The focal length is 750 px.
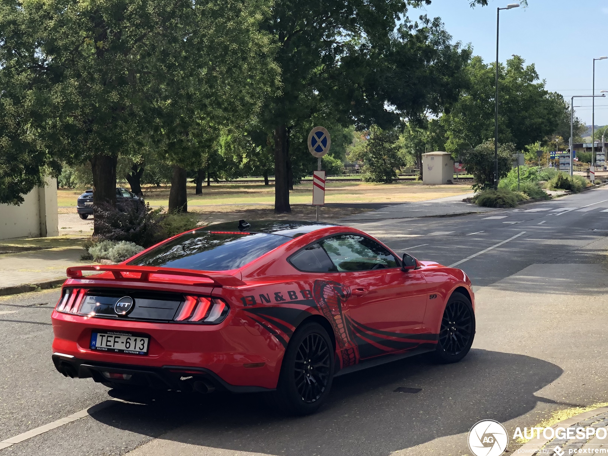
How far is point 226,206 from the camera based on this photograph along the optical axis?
41.0 m

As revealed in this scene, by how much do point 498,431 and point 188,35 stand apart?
18.3m

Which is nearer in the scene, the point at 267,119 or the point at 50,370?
the point at 50,370

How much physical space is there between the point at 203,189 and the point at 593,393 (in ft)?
219

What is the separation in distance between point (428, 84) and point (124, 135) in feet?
59.6

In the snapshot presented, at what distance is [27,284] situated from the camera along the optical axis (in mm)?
12782

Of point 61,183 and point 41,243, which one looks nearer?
point 41,243

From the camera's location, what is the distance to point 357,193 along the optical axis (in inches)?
2231

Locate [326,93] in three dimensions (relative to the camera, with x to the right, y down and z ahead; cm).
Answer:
(101, -605, 3382)

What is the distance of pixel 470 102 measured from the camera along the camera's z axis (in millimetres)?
73510

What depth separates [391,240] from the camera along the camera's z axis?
2117cm

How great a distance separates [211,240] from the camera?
6142 millimetres

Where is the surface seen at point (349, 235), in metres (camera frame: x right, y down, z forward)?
(0.40, 0.07, 6.54)

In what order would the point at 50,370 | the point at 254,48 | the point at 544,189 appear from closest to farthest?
the point at 50,370
the point at 254,48
the point at 544,189

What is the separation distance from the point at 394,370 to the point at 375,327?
1.00 meters

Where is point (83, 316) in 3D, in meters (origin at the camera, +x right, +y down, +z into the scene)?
(-1.59, 0.64, 5.42)

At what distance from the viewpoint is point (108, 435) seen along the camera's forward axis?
509 centimetres

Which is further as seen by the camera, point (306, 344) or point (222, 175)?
point (222, 175)

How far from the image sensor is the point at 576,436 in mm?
4732

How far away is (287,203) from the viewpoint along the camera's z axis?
36.5 m

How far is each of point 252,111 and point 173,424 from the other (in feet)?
77.7

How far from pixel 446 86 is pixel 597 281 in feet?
77.5

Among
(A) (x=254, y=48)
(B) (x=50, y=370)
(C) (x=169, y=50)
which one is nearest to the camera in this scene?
(B) (x=50, y=370)
